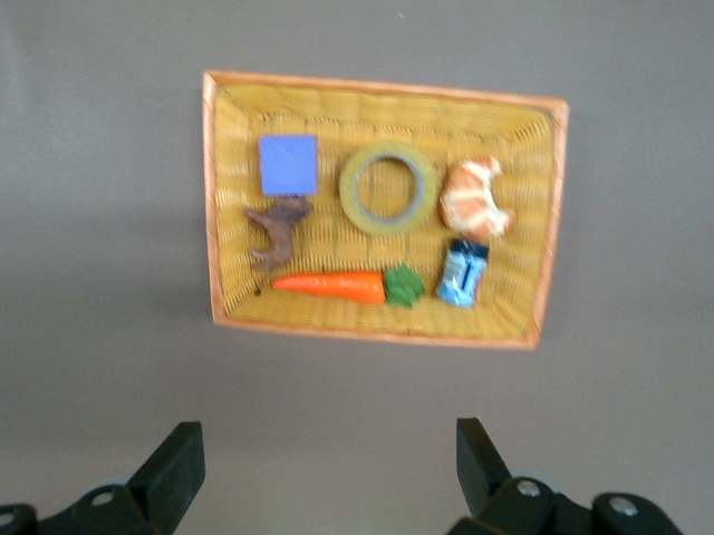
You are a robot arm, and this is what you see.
<question>A tight bounding box around the purple cube @ (x=288, y=156) must grow to also include the tape. Which side edge has to be pushed outward, the right or left one?
a: left b: right</question>
<answer>b</answer>
<question>True or false: from the camera, it is false that the tape is right of the purple cube @ (x=288, y=156)?
a: false b: true</question>
<answer>a</answer>
